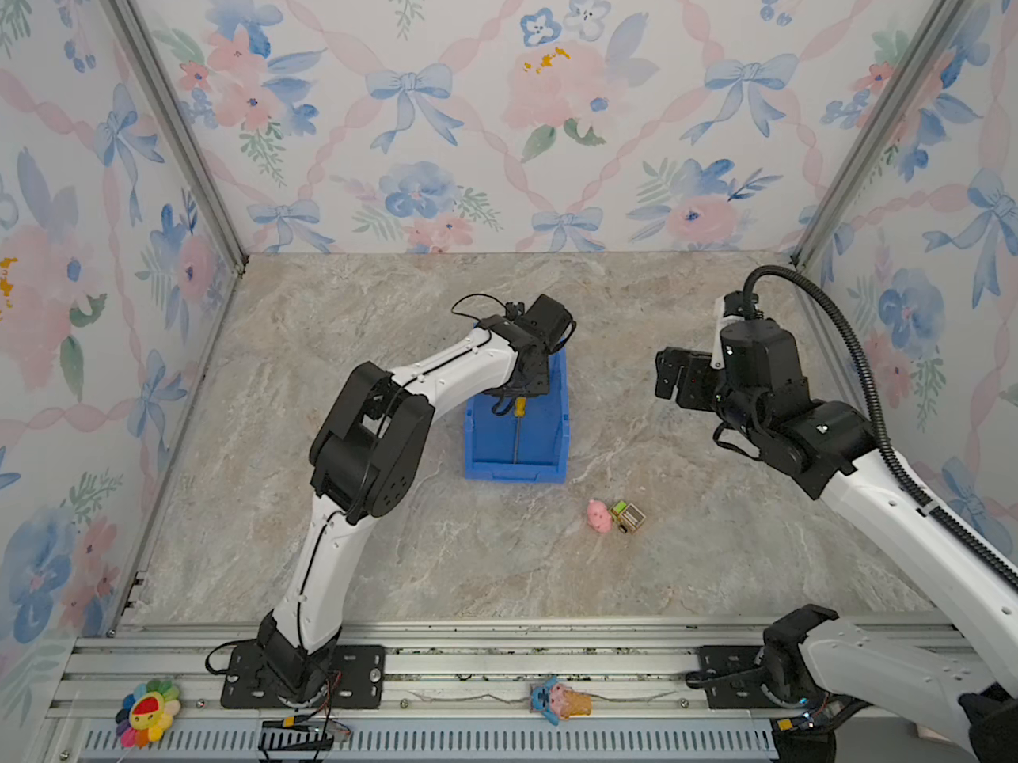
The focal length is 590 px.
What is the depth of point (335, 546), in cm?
59.2
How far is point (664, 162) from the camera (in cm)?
109.0
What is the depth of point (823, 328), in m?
1.17
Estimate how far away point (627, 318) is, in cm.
113.4
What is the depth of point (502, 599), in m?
0.82
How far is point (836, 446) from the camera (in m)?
0.52
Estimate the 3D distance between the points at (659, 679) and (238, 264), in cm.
105.8
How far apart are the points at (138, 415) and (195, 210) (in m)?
0.40
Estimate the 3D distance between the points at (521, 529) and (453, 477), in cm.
13.2
